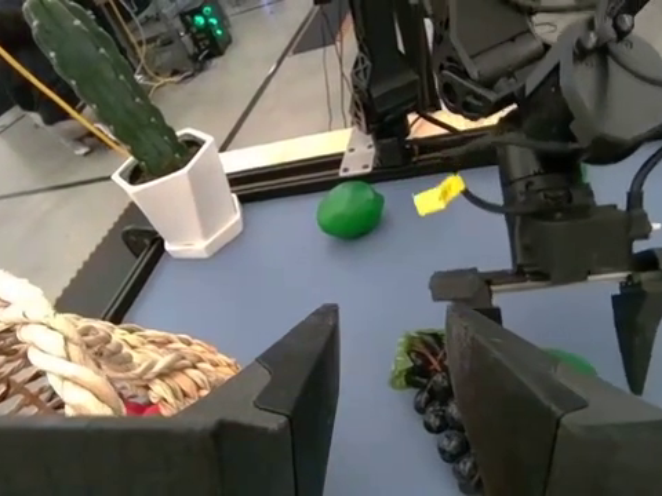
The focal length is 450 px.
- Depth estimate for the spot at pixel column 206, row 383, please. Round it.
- From where the picture was taken, the spot at pixel column 206, row 383 is about 9in away.
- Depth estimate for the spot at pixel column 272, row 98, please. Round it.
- From where the picture was taken, the spot at pixel column 272, row 98 is about 131in away.
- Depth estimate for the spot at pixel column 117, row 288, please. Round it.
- From where the picture was taken, the spot at pixel column 117, row 288 is about 26in away.
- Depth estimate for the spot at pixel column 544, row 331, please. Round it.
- From where the picture was taken, the spot at pixel column 544, row 331 is about 16in away.
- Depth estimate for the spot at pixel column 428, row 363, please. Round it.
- From where the picture was taken, the spot at pixel column 428, row 363 is about 15in away.
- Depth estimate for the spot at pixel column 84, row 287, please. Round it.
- From where the picture was taken, the spot at pixel column 84, row 287 is about 27in away.
